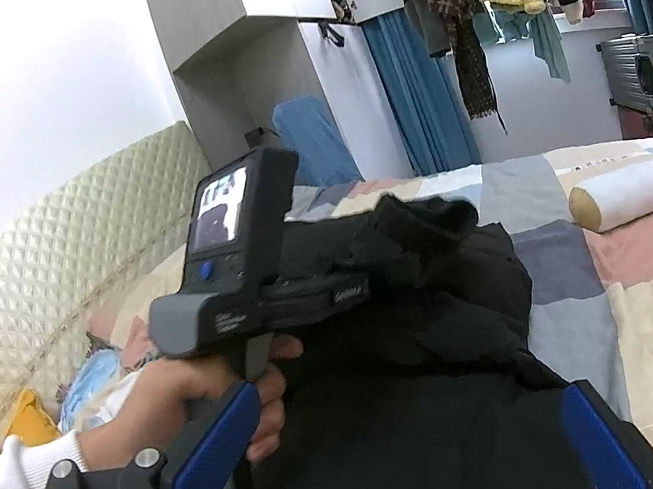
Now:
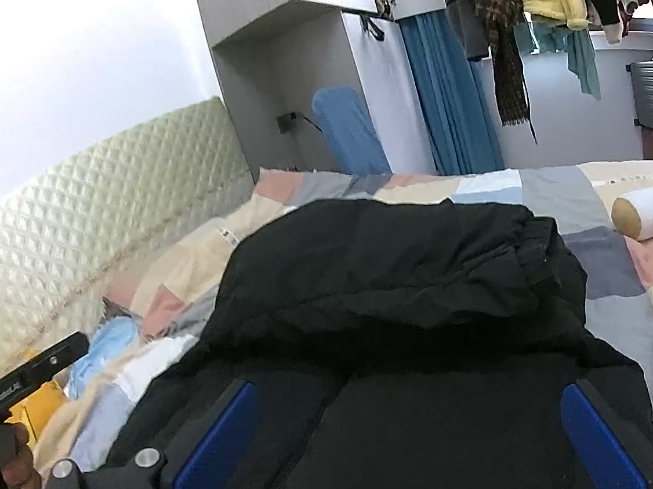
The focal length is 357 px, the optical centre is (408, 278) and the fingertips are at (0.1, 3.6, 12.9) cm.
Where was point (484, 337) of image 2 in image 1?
[416, 354]
